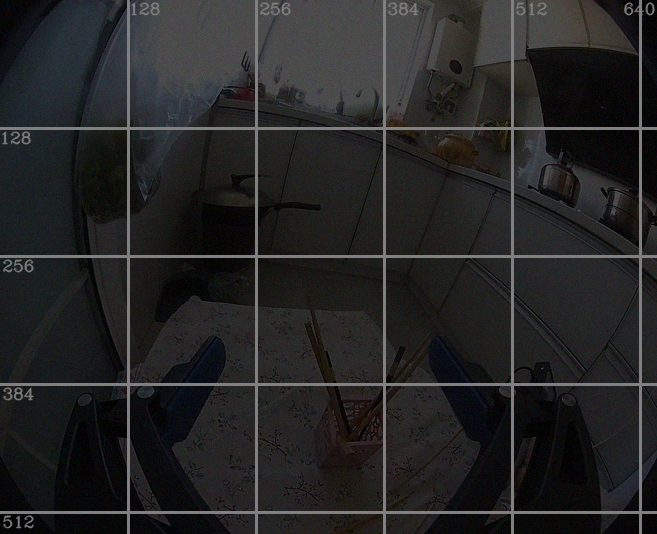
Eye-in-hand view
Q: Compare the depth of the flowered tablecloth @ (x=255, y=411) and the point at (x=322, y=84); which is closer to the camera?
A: The flowered tablecloth @ (x=255, y=411), I think.
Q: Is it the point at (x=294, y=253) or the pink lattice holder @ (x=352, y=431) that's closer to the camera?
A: The nearer one is the pink lattice holder @ (x=352, y=431).
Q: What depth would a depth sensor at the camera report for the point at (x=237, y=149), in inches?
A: 39.2in or so.
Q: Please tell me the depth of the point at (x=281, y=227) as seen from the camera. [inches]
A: 48.2in or so.
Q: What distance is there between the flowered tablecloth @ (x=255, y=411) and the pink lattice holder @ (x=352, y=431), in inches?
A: It's about 6.1in.
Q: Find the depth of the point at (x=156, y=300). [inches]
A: Estimated at 29.1in.
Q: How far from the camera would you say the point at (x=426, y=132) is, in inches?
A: The point at (x=426, y=132) sits about 56.9in away.
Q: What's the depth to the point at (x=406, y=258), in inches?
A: Estimated at 56.5in.
